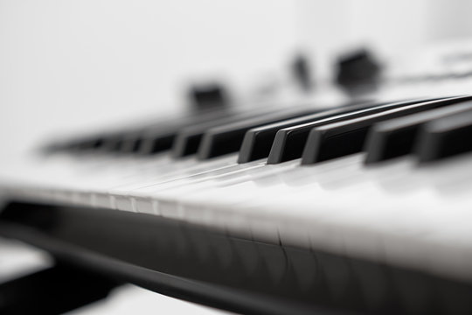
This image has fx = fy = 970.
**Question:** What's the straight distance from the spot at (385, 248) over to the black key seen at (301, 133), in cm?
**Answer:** approximately 11.6 cm

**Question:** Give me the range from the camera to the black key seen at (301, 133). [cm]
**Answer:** approximately 35.7 cm

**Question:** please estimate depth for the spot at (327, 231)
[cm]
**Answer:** approximately 26.1 cm

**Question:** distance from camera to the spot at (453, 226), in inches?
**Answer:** approximately 9.3 in

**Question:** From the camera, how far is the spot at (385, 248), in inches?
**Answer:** approximately 9.7 in

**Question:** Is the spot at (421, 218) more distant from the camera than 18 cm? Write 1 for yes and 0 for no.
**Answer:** 1

